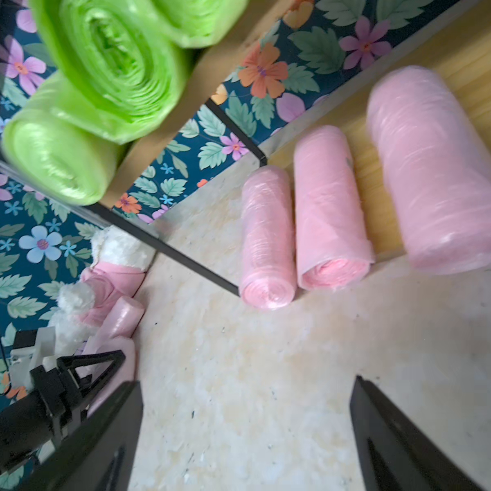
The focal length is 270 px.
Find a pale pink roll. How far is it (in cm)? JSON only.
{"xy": [464, 219], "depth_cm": 13.3}
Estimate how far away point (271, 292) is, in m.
0.221
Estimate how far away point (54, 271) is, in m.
0.686
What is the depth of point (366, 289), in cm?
20.5
